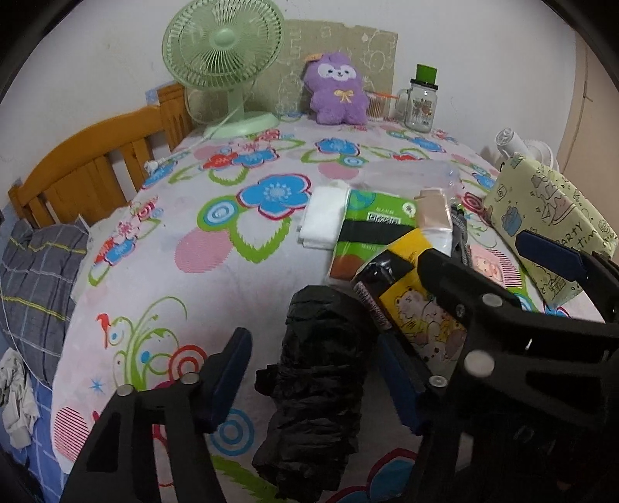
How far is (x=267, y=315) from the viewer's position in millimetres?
156

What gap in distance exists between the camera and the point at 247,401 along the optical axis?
0.388 feet

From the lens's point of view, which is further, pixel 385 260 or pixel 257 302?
pixel 257 302

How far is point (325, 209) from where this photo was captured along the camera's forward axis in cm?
19.6

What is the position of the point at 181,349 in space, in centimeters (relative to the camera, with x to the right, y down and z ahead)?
(-8.7, 5.2, 13.5)

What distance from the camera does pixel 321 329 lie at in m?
0.10

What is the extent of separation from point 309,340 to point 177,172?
339 millimetres

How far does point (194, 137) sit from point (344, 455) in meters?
0.58

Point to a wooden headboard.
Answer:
[88,174]

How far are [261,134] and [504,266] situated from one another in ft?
1.51

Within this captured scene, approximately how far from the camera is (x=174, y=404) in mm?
60

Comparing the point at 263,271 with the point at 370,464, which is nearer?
the point at 370,464

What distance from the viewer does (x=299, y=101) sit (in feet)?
1.71

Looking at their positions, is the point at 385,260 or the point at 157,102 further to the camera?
the point at 157,102

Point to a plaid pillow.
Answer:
(34, 286)

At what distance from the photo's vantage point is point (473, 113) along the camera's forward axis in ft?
1.83

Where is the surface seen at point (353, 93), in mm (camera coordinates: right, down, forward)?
(92, -396, 420)

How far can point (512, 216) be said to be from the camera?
194 millimetres
